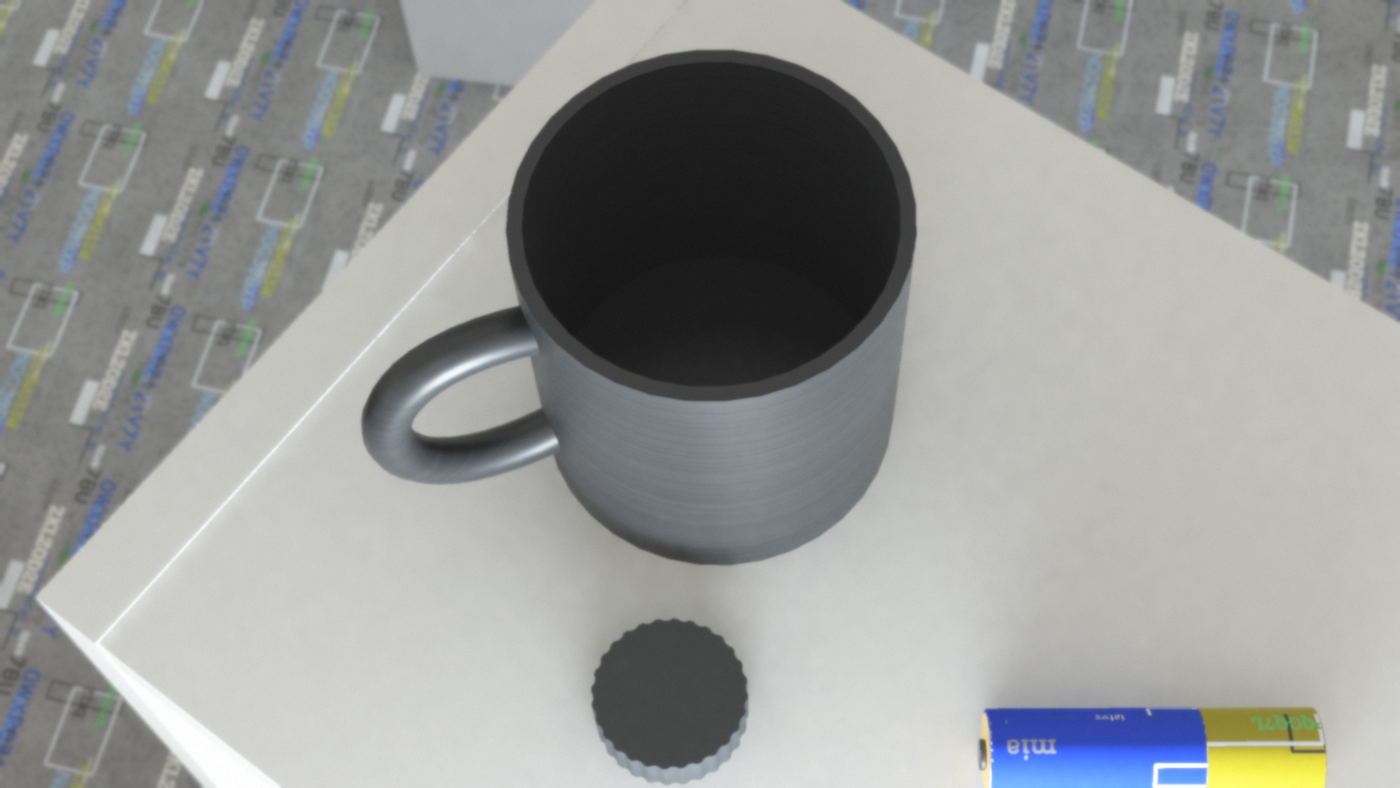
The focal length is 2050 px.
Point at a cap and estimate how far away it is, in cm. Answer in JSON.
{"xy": [670, 701], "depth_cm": 41.2}
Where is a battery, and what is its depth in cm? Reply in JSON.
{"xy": [1152, 747], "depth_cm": 39.8}
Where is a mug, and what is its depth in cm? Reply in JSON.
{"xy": [689, 284], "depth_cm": 46.3}
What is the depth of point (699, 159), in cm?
43.0
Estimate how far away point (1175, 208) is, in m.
0.473
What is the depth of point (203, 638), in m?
0.433
